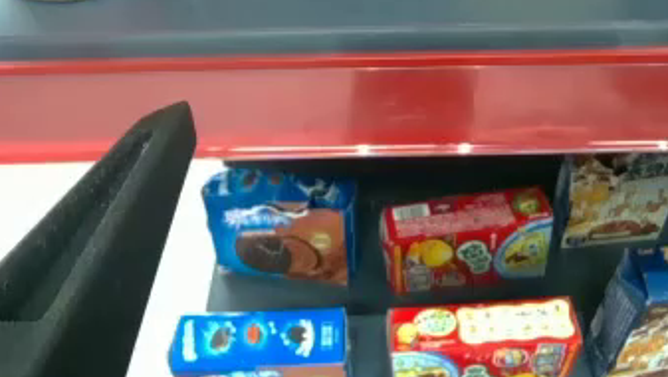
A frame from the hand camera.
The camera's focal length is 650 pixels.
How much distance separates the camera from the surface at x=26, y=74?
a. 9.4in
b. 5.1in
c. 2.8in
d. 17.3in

a

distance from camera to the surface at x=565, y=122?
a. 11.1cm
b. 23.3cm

b

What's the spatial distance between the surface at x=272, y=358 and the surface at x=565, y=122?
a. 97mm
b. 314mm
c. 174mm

b

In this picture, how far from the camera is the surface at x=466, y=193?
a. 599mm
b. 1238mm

a

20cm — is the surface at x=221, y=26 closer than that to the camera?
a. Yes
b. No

b

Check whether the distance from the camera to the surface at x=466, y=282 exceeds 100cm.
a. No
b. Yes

a

